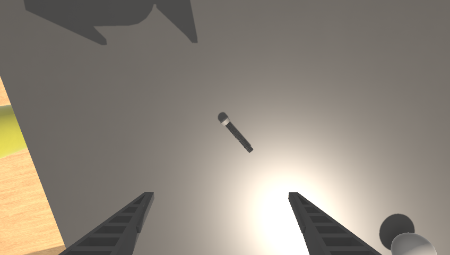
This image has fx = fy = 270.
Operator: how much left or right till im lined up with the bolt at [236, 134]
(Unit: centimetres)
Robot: Right: 1.4 cm.
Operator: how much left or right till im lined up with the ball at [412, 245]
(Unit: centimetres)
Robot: Right: 19.0 cm.
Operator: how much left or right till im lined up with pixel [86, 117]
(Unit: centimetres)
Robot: Left: 12.8 cm.
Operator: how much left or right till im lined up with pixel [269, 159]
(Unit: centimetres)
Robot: Right: 4.8 cm.
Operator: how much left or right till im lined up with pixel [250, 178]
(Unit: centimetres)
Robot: Right: 2.9 cm.
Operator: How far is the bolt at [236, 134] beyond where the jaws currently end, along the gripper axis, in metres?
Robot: Approx. 0.122 m.
